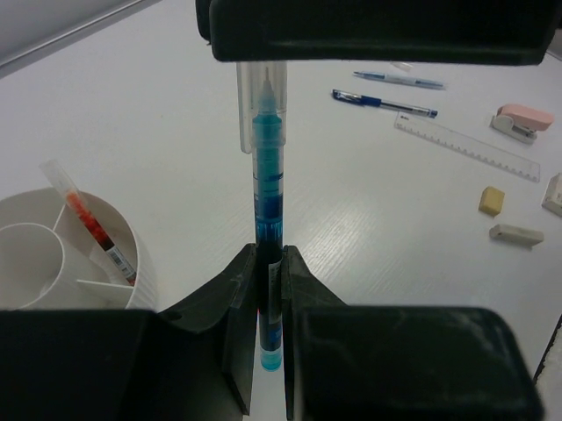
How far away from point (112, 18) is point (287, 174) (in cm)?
37.9

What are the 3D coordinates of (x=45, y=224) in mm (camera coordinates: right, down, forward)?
(-205, 9, 292)

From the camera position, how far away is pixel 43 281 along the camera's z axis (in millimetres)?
286

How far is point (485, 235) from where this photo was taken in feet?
1.35

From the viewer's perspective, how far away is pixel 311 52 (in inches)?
3.08

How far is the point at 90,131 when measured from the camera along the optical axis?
0.41 meters

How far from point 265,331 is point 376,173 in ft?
1.10

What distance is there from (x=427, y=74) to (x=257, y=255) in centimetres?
52.0

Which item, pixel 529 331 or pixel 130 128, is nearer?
pixel 529 331

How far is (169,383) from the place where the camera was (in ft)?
0.16

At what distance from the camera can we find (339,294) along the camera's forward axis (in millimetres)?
360

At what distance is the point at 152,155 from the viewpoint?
0.41 meters

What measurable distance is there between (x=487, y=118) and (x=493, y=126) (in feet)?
0.06

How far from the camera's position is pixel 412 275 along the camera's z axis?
379 millimetres

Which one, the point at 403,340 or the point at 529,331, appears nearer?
the point at 403,340

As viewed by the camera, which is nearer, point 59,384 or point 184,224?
point 59,384

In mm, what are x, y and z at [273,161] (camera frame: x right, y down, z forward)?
(-3, -16, 105)
